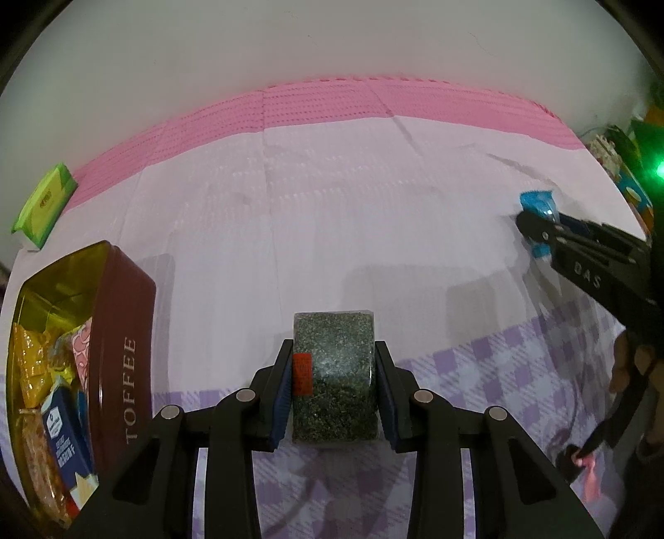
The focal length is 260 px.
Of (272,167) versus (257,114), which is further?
(257,114)

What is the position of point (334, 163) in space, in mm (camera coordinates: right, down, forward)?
(2, -98, 199)

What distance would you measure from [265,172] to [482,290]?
0.617ft

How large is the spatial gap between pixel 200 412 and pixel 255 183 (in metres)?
0.174

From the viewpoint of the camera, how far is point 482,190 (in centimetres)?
18.4

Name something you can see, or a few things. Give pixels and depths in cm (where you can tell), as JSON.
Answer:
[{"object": "green pack", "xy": [43, 202]}, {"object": "open toffee tin", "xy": [124, 331], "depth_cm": 10.8}]

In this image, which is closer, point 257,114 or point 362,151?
point 362,151

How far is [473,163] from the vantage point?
0.203 metres

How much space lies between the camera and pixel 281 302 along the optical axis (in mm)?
142

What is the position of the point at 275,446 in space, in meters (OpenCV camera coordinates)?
(-0.018, 0.052, 0.066)

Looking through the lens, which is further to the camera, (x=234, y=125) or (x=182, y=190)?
(x=234, y=125)

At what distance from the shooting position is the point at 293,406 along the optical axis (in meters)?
0.096

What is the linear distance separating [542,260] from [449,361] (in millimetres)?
111

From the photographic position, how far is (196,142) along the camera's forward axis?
0.238 metres

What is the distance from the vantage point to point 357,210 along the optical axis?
6.83 inches

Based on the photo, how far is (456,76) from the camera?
0.316 metres

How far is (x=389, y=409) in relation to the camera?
0.077 m

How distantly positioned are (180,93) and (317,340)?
1.408 feet
